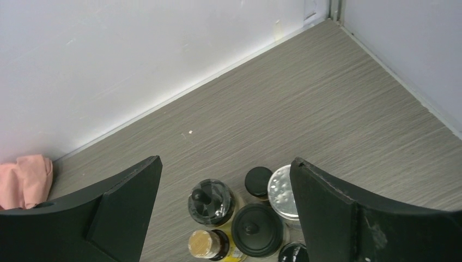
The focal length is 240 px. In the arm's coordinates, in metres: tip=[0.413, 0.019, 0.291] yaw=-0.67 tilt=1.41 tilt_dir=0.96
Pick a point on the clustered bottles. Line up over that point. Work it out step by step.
Clustered bottles: at (256, 229)
Going straight down, the gripper lands at: (269, 213)
Error right in the picture ≈ -0.017 m
Error up in the picture ≈ -0.017 m
Picture right, in the arm's axes = (cos(yaw), sin(yaw)) = (cos(-0.67), sin(-0.67)) = (0.784, -0.621)
Picture up, in the arm's axes = (-sin(yaw), cos(yaw)) = (0.621, 0.784)
Move = error right × picture right + error up × picture up = -0.017 × (0.784, -0.621) + (-0.017) × (0.621, 0.784) = (-0.024, -0.003) m
Goal = tip + move = (0.413, 0.019) + (-0.024, -0.003) = (0.389, 0.016) m
Distance to move = √((-0.024)² + (-0.003)²) = 0.024 m
Lined up to begin with (within 0.02 m)? 0.024 ≥ 0.02, so no
